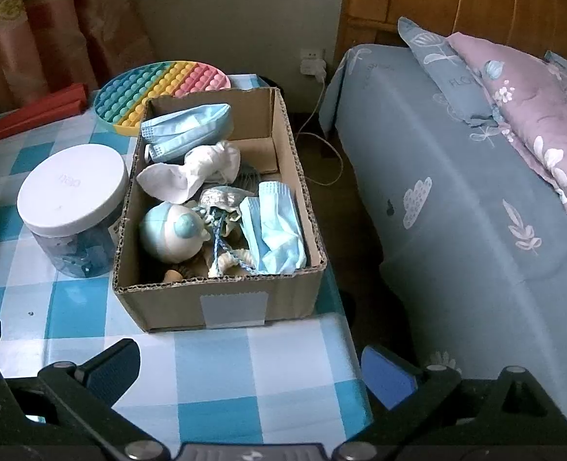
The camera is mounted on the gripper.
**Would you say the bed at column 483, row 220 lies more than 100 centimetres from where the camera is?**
no

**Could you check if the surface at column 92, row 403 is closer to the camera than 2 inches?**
no

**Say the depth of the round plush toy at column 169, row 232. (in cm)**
24.9 centimetres

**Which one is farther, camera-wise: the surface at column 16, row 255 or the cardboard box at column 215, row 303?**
the surface at column 16, row 255

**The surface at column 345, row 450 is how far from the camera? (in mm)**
58 millimetres

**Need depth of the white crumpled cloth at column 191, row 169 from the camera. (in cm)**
28.9 centimetres

